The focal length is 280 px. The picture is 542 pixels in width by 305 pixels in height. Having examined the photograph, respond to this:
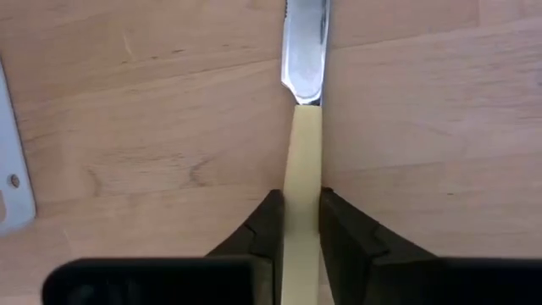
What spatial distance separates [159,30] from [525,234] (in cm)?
15.1

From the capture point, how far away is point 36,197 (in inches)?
4.72

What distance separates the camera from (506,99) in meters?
0.090

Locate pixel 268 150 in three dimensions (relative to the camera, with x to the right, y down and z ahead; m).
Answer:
(-0.001, -0.001, 0.101)

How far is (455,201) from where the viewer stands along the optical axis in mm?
97

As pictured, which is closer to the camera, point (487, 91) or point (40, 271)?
point (487, 91)

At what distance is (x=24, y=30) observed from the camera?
10.8 centimetres

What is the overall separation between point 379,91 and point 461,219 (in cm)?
5.5

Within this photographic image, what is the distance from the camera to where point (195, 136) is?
10.4 centimetres

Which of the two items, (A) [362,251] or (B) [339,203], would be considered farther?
(B) [339,203]

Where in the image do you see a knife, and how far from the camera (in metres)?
[302,127], 0.096 metres

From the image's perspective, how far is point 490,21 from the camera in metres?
0.088

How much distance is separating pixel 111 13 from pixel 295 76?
7.5 centimetres

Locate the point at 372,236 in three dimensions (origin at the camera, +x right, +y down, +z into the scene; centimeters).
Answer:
(2.4, 2.0, 6.7)

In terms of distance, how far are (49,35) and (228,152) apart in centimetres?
8.6

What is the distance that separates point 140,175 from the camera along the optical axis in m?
0.111

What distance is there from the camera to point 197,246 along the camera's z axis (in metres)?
0.113

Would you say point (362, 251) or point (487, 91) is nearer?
point (362, 251)
